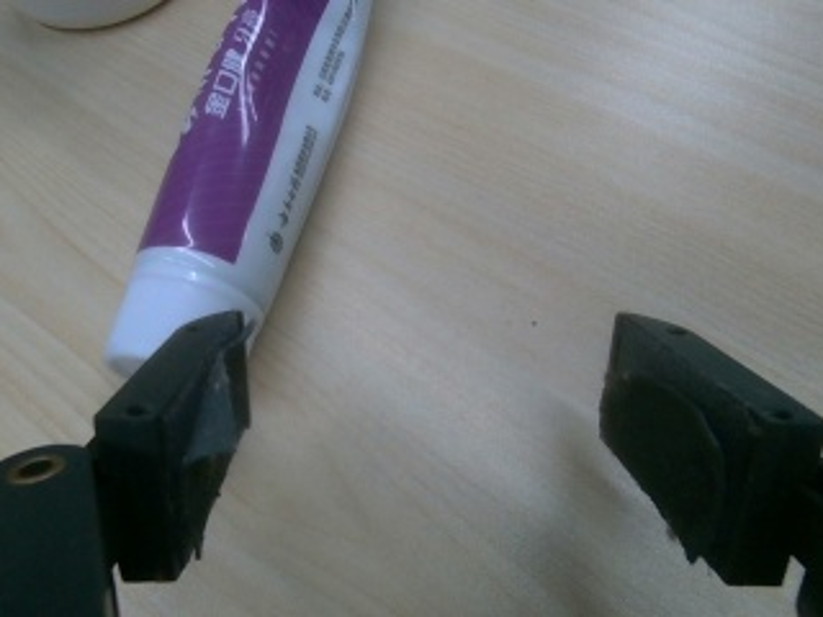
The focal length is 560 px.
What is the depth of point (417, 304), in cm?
13.3
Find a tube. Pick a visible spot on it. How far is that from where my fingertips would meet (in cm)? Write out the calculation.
Where the fingertips would meet: at (418, 340), depth ≈ 11.2 cm
Tube: at (268, 111), depth ≈ 13.2 cm
Forward = object depth - fingertip depth = 13.2 - 11.2 = 2.0 cm
Right of the fingertips ≈ -3.4 cm
Down from the fingertips ≈ -5.3 cm
Distance = √(forward² + right² + down²) = √(2.0² + (-3.4)² + (-5.3)²) = 6.6 cm
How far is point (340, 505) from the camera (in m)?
0.114
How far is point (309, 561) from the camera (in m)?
0.110
